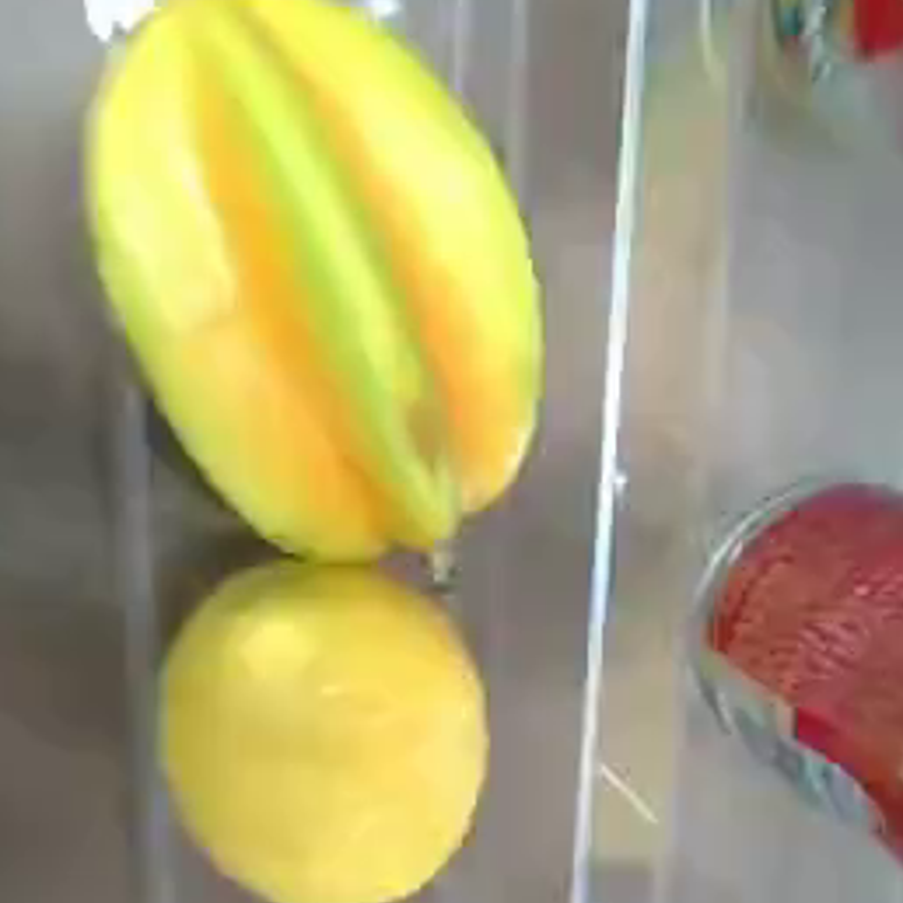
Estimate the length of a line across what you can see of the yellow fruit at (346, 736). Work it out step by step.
Physical size ≈ 6.4 cm
Edge pixels: (159, 736), (488, 736)
Size in pixels = 488 - 159 = 329 px
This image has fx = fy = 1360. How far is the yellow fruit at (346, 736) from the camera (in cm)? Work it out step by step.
Depth = focal length × physical size / size in pixels = 1360 × 6.4 / 329 = 26.5 cm
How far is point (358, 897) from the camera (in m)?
0.266
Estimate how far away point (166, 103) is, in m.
0.215
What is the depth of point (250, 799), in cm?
25.1
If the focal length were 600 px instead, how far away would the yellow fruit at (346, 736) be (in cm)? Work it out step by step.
Depth = focal length × physical size / size in pixels = 600 × 6.4 / 329 = 11.7 cm
